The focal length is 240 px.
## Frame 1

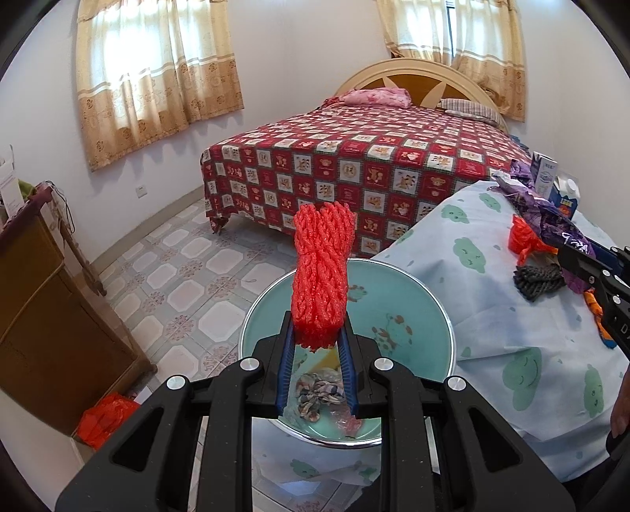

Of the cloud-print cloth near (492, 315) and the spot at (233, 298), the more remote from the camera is the spot at (233, 298).
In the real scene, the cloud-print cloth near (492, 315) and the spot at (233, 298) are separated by 1.072 metres, point to point.
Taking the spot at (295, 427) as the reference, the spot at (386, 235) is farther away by 0.700 metres.
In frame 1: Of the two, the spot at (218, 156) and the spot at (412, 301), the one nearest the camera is the spot at (412, 301).
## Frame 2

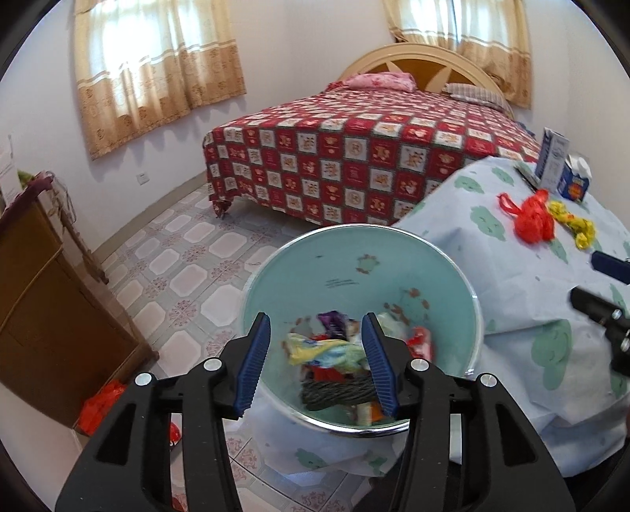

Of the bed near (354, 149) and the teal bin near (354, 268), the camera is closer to the teal bin.
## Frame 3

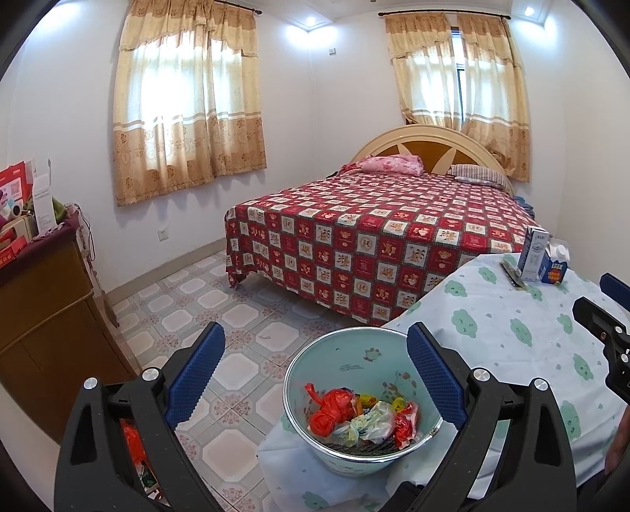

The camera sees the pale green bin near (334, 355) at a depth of 0.387 metres.
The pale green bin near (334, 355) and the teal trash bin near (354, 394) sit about 0.087 metres from each other.
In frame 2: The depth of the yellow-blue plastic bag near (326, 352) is 0.276 metres.
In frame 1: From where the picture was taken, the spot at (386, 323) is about 0.343 metres away.
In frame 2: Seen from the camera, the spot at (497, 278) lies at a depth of 0.192 metres.
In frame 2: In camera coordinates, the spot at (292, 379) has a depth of 0.269 metres.
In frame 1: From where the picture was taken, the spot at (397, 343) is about 0.337 metres away.
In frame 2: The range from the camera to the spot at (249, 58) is 1.789 metres.
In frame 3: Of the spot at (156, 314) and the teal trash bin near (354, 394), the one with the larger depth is the spot at (156, 314).
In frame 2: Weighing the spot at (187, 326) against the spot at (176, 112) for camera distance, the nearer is the spot at (187, 326).
